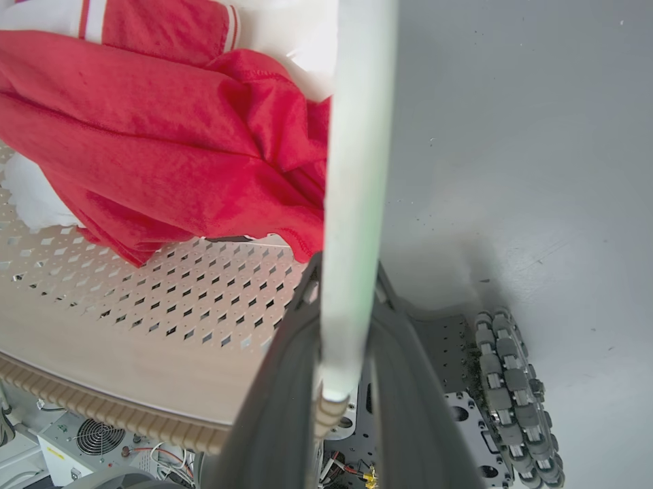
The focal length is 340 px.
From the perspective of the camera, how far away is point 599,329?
279mm

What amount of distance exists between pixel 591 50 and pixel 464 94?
0.082 metres

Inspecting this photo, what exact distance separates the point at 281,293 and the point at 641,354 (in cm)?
31.6

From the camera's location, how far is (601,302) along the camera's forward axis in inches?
10.62

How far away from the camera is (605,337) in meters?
0.280

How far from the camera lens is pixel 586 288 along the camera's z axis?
0.887ft

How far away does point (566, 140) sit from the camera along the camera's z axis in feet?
0.768

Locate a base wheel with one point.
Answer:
(517,394)

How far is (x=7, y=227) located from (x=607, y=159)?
1.412ft

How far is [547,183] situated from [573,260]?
70 mm

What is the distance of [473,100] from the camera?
0.244 meters

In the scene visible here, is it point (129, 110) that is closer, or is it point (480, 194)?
point (129, 110)

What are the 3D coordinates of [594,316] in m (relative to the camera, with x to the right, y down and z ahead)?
(0.230, 0.062, 0.277)

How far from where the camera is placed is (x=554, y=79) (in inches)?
8.75

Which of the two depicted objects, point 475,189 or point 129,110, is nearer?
point 129,110

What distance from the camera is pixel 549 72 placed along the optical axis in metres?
0.222

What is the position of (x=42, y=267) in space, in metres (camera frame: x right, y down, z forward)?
(-0.193, 0.016, 0.230)
